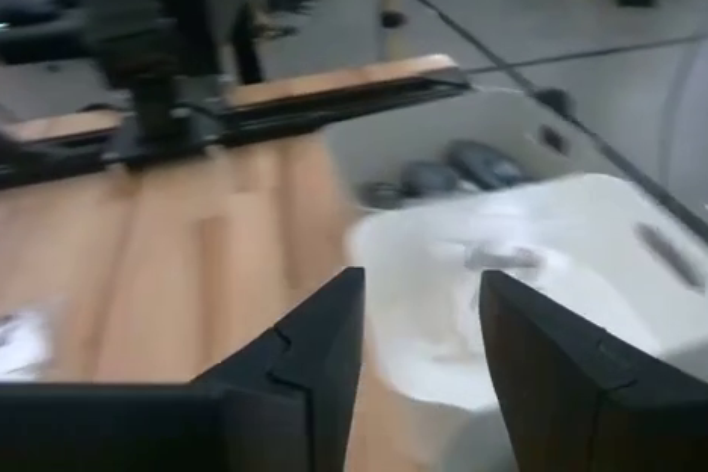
whats the distance gripper tips -> the white bin at <624, 288>
[centimetres] A rough figure will do.
Answer:
Around 28 centimetres, I'd say.
